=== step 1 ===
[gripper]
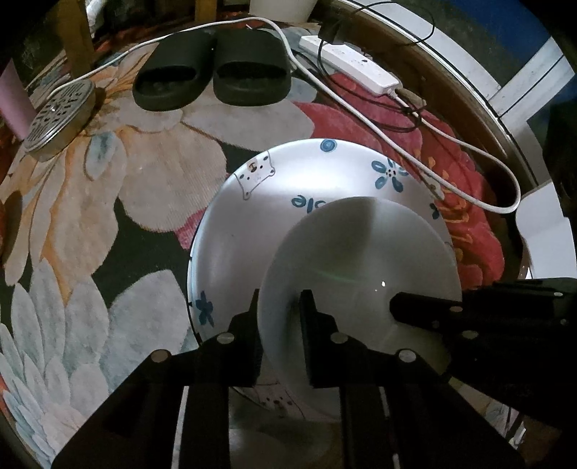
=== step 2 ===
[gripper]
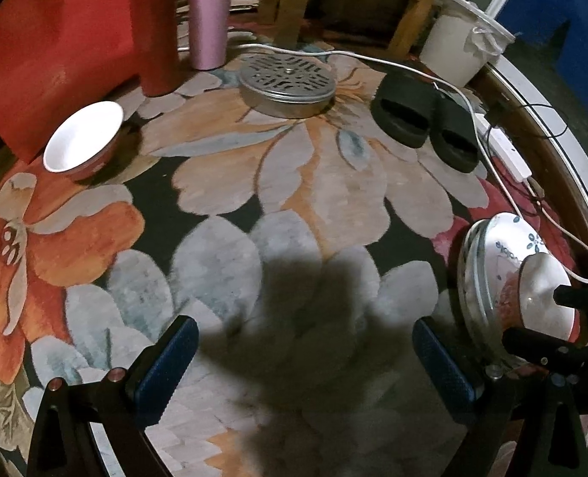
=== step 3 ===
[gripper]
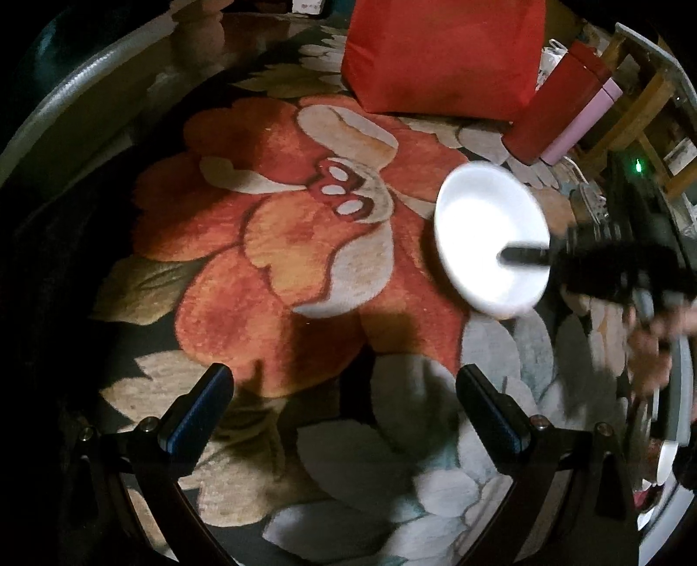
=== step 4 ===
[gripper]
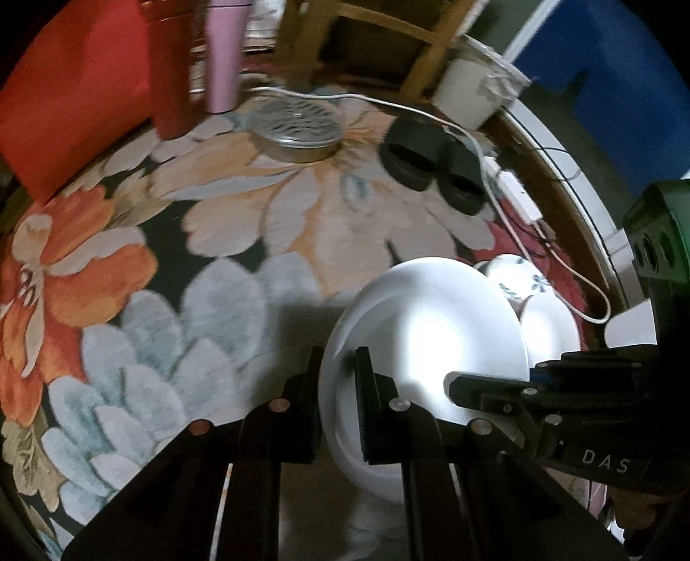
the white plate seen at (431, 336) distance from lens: 14.0 cm
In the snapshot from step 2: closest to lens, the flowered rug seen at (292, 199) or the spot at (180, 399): the spot at (180, 399)
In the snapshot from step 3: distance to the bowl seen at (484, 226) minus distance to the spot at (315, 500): 6.4 cm
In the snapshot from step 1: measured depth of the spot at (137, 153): 17.3 cm
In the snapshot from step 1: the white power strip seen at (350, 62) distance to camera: 26.4 cm
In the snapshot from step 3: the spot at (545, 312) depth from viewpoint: 21.3 cm
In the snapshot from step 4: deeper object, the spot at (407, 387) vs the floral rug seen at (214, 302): the floral rug seen at (214, 302)
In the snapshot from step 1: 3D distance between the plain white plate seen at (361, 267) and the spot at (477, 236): 26.4 cm
